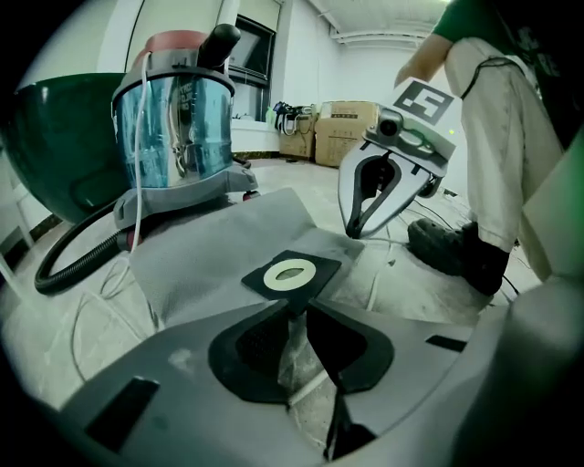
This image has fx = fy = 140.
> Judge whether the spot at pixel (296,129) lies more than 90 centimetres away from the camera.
Yes.
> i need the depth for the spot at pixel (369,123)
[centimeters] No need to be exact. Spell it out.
Eighty-eight centimetres.
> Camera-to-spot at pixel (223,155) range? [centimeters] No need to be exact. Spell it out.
Twenty-nine centimetres.
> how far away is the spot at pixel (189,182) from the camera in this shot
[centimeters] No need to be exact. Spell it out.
Twenty-four centimetres.
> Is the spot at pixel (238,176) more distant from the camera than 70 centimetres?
No.
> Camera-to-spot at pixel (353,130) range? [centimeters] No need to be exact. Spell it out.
Ninety-eight centimetres.
